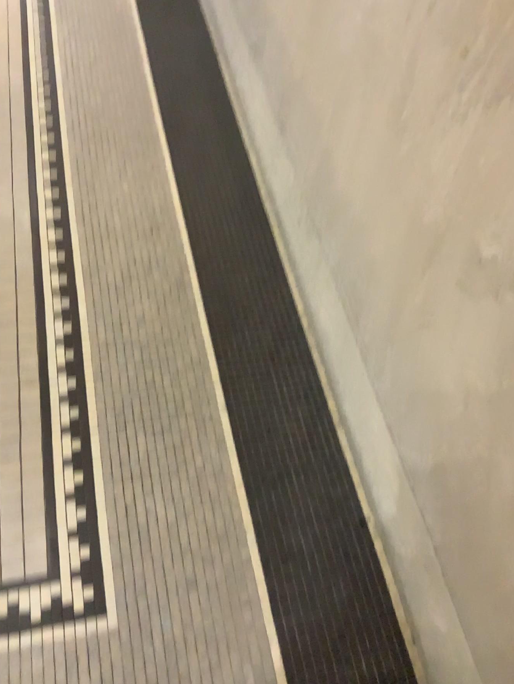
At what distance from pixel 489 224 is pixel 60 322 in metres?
1.07

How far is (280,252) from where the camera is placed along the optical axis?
183 centimetres

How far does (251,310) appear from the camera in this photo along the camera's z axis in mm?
1691

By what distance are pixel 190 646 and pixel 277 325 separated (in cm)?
83

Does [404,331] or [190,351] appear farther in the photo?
[190,351]

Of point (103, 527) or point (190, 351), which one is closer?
point (103, 527)

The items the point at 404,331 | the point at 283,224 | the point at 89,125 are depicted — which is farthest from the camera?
the point at 89,125

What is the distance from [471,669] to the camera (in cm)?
105

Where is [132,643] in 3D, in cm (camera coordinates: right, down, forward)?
(-24, 58, 118)

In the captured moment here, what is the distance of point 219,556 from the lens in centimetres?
130

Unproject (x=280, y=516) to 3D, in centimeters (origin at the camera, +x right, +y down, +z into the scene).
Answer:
(5, 39, 137)

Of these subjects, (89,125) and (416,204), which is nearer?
(416,204)

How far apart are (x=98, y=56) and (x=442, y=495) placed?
1.94 m

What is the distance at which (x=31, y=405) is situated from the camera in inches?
55.5

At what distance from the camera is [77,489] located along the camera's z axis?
4.34 ft

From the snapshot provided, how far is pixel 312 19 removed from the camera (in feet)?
4.82

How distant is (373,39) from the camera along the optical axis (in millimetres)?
1193

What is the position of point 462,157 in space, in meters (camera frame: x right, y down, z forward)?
(0.32, -0.28, 0.95)

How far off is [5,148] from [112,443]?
1.05m

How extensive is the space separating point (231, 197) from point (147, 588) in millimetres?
1187

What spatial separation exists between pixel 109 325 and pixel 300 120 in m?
0.72

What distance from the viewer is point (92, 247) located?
1.72 m

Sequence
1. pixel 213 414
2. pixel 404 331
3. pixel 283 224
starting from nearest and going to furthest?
pixel 404 331 → pixel 213 414 → pixel 283 224
